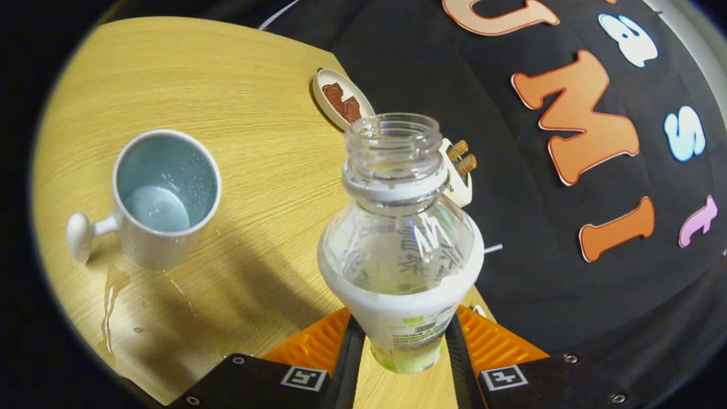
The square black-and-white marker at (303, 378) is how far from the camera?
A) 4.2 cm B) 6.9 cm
B)
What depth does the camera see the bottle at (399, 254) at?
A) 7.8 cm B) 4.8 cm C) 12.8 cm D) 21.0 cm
A)
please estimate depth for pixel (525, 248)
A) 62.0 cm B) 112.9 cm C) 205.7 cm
A)
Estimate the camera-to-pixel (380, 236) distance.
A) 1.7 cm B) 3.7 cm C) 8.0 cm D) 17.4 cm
C)
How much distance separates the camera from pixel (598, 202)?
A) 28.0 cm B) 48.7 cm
B)
